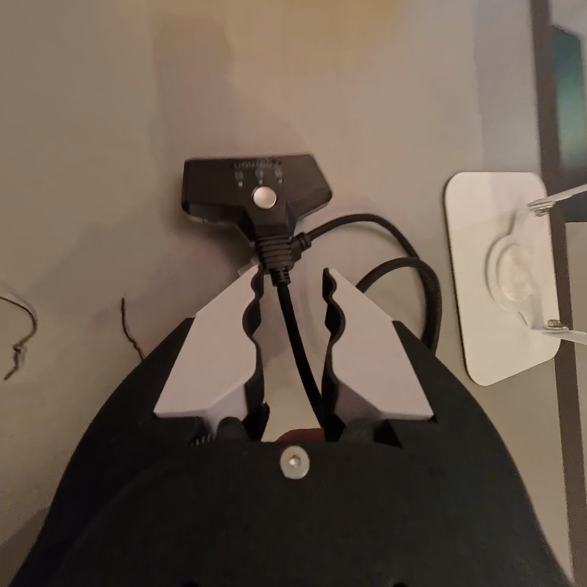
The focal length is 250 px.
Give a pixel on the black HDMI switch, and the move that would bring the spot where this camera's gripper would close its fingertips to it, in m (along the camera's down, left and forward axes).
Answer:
[255, 190], offset (-0.050, 0.024, 0.002)

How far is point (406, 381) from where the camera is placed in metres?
0.071

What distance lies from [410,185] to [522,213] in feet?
0.512

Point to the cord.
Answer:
[297, 333]

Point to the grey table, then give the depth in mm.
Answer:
[111,127], 155 mm

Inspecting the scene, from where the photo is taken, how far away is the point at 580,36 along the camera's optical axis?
0.338 meters

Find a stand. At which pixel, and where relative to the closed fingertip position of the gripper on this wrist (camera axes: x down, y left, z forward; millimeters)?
(470, 286), offset (7, -185, 106)

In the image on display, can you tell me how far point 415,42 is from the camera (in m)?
0.239

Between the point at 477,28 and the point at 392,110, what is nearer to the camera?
the point at 392,110

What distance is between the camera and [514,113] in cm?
29.0

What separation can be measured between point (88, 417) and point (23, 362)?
0.047 meters

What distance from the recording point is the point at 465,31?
0.863 feet

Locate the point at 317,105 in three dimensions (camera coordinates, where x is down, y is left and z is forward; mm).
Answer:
(-156, -20, 205)

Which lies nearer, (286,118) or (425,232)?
(286,118)

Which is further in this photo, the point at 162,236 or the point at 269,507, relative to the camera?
the point at 162,236

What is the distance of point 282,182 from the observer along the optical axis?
16.0cm

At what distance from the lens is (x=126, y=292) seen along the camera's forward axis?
158mm

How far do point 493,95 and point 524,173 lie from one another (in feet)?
0.311

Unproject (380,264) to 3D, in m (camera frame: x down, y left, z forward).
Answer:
(-0.027, -0.079, 0.225)

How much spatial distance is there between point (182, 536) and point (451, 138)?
34.6cm

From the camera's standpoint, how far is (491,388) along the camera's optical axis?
0.273 m
